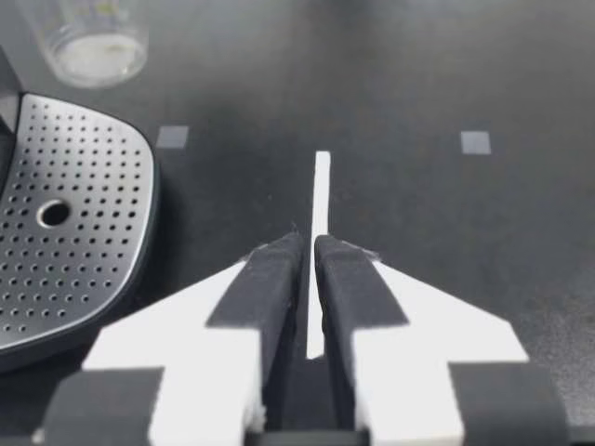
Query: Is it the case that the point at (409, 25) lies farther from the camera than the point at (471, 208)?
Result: yes
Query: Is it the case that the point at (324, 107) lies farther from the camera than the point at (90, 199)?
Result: yes
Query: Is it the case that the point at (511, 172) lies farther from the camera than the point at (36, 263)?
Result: yes
